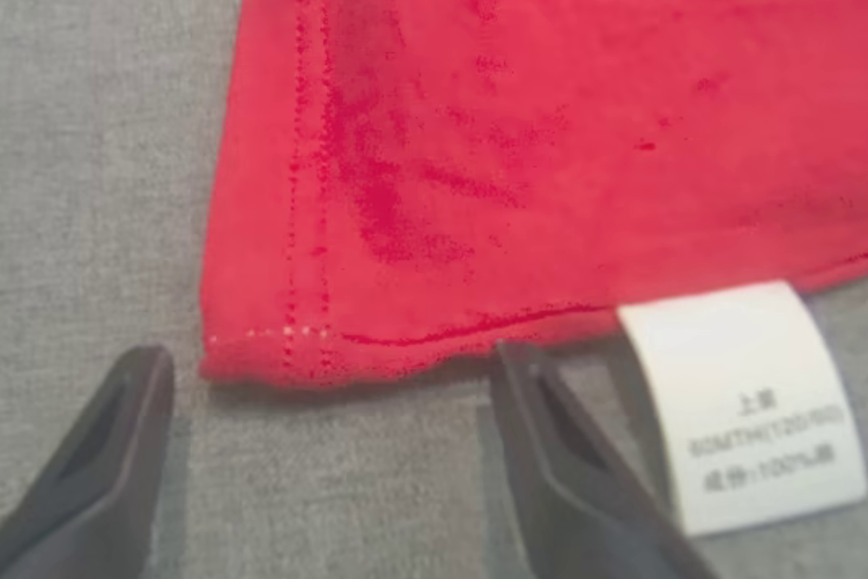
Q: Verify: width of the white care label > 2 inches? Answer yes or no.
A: no
